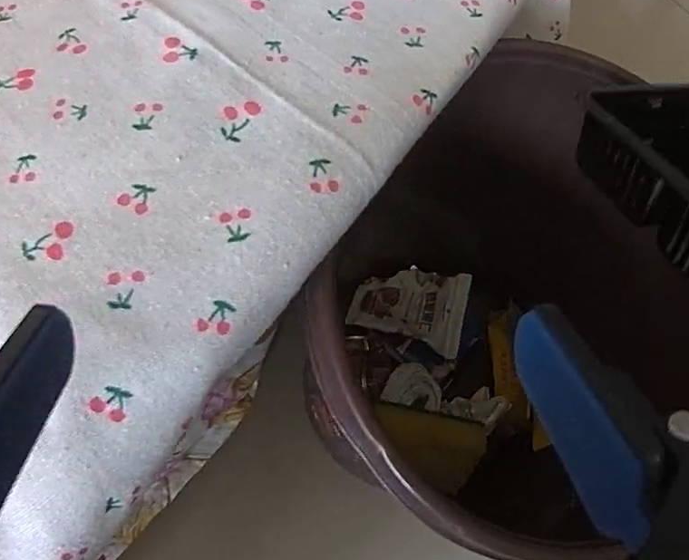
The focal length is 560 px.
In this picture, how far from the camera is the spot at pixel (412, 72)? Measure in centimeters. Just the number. 20.9
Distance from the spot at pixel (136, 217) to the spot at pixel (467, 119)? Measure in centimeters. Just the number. 21.8
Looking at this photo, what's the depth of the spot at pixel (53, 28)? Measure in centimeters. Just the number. 19.1
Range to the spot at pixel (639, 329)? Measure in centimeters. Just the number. 35.5
